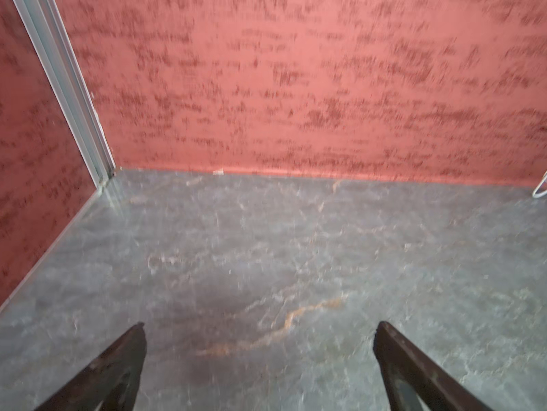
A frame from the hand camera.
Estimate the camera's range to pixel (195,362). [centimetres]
about 21.9cm
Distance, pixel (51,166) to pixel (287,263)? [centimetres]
about 39.0cm
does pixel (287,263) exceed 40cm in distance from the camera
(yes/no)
no
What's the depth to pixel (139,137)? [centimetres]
about 43.4cm
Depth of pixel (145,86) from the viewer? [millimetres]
about 378mm
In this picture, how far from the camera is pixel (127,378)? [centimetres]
about 7.9cm
